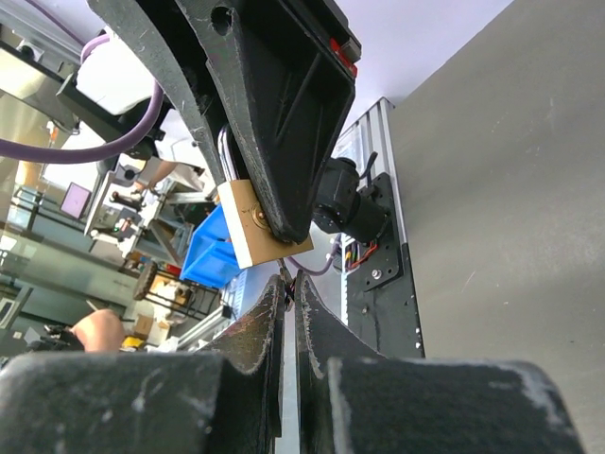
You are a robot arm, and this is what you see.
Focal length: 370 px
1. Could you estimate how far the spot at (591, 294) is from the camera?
302 mm
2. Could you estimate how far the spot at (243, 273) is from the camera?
927 mm
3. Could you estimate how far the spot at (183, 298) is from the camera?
3537 mm
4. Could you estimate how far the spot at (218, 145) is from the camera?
141 mm
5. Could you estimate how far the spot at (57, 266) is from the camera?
4098 mm
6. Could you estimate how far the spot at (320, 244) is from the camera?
693 mm
